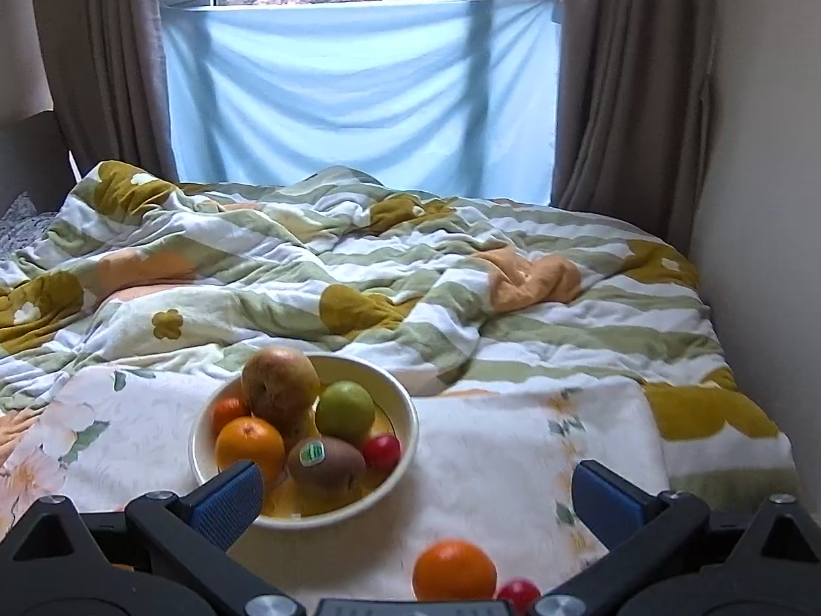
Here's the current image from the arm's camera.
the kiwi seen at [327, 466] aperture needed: 6.0 cm
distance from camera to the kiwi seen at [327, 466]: 35.6 cm
